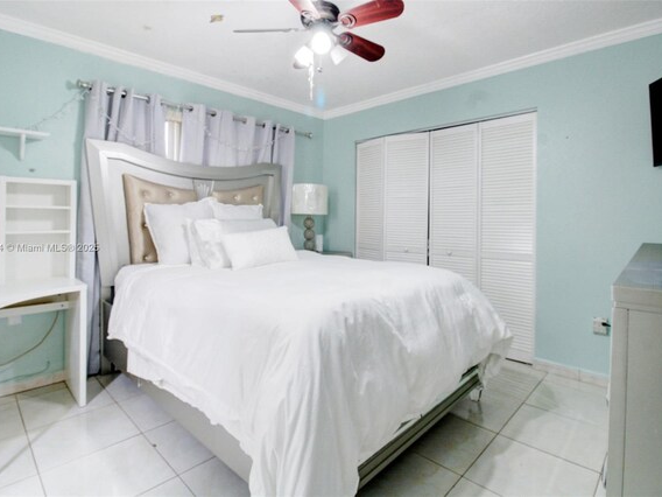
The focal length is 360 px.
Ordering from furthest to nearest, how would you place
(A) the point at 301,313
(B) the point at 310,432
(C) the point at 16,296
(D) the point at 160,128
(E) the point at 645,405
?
(D) the point at 160,128 > (C) the point at 16,296 > (A) the point at 301,313 > (B) the point at 310,432 > (E) the point at 645,405

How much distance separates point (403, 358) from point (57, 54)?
10.2 ft

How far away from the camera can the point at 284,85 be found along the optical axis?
360cm

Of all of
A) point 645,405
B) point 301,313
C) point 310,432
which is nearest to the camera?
point 645,405

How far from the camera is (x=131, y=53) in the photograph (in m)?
2.85

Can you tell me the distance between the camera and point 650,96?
2.37 metres

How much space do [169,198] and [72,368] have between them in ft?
4.58

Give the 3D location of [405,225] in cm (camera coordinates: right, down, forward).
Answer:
(79, -24, 386)

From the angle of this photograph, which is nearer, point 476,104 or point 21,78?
point 21,78

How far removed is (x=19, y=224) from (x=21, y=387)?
1.14 meters

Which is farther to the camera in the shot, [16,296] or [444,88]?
[444,88]

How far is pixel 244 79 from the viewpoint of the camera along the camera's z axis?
3429 mm

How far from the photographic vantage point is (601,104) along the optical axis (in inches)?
105

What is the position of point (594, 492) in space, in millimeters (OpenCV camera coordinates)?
(1158, 1072, 1603)

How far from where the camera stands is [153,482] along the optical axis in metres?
1.63

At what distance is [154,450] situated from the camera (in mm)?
1855

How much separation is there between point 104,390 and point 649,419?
2.94m

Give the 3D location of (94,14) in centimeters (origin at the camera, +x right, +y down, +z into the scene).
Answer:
(-155, -154, 232)

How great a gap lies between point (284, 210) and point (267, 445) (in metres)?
2.97

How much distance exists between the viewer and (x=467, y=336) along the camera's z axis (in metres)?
1.97

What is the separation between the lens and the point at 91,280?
2629 millimetres

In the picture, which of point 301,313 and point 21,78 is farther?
point 21,78

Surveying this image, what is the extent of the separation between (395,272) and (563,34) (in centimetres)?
218
